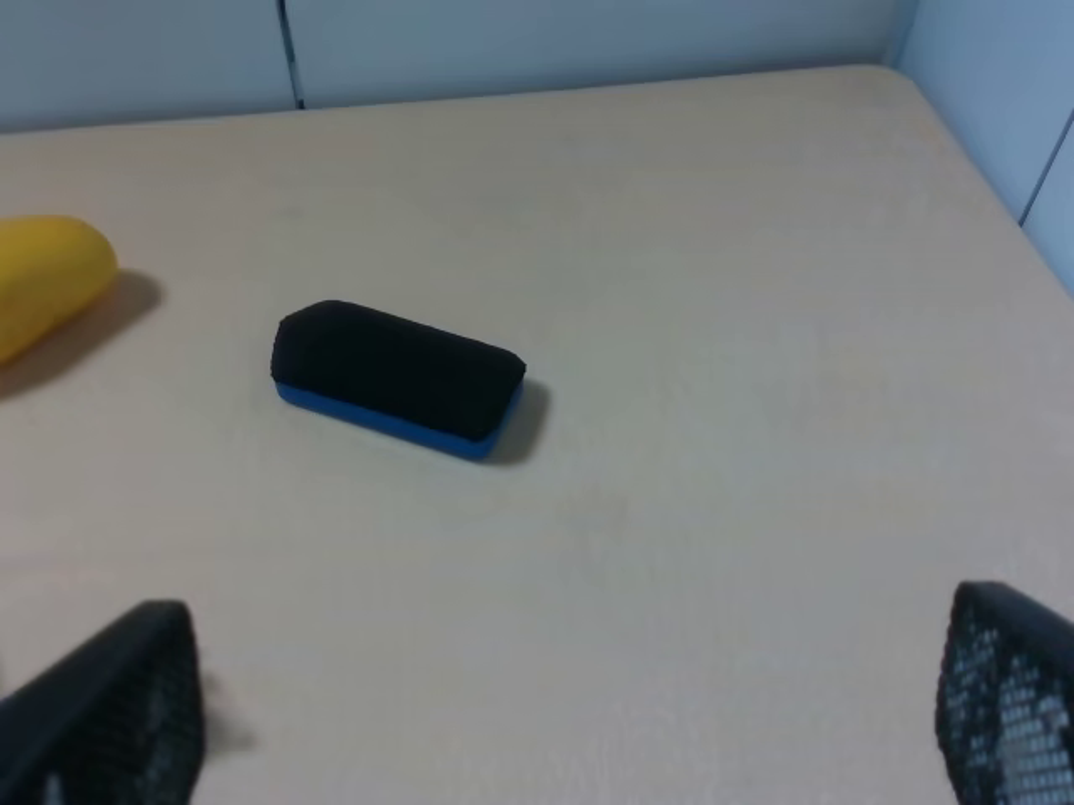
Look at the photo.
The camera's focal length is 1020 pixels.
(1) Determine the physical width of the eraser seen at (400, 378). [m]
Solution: 0.058 metres.
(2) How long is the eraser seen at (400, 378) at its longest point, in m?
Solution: 0.119 metres.
